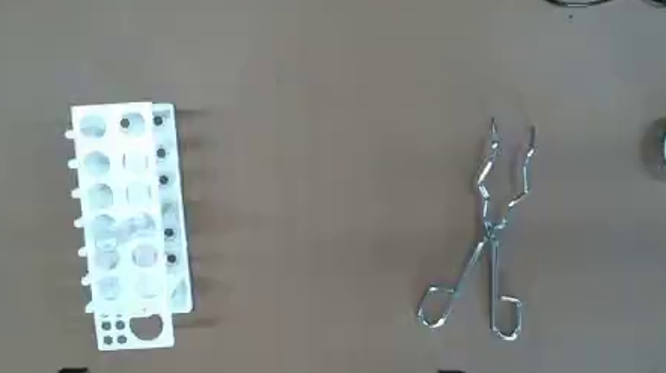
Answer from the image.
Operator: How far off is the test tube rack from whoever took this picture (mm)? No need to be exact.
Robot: 516 mm.
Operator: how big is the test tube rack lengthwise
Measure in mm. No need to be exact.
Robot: 219 mm.
